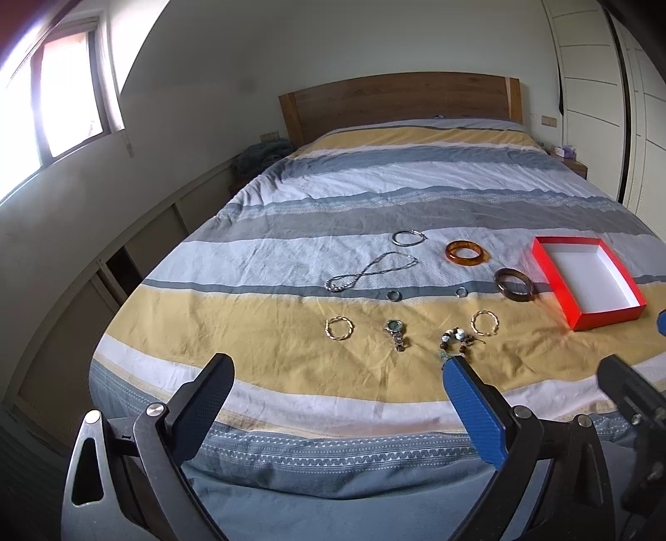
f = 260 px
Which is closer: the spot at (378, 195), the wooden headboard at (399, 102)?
spot at (378, 195)
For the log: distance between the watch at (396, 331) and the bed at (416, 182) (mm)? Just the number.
595
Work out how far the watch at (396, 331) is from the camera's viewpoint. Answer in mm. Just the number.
343
